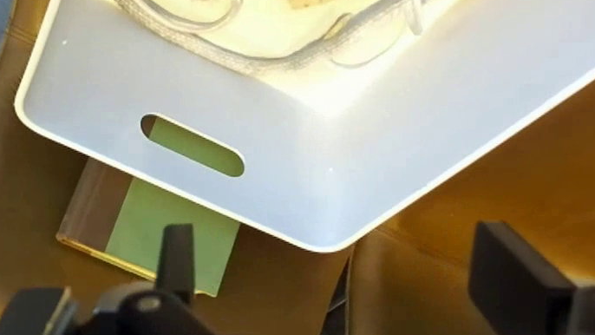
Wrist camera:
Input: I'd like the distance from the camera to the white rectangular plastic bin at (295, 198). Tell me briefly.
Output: About 570 mm.
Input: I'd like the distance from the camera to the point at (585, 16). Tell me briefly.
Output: About 405 mm.
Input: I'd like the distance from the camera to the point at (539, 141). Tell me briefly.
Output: About 644 mm.
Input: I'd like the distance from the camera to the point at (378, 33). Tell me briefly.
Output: About 562 mm.
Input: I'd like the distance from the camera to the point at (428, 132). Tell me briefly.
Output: About 498 mm.
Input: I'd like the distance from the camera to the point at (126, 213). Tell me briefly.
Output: About 537 mm.
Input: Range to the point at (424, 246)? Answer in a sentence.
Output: Its depth is about 749 mm.
